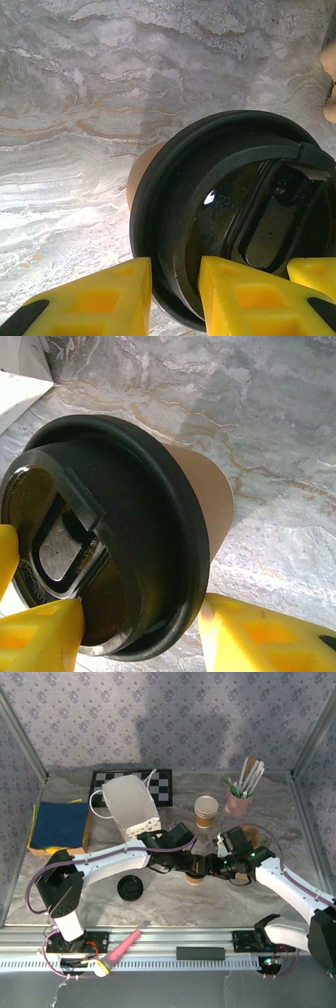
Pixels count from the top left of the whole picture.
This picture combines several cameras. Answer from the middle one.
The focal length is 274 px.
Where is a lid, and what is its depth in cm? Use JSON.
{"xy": [121, 539], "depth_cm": 7.1}
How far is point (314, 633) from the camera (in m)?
0.064
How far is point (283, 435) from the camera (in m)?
0.138
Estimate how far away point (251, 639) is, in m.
0.062
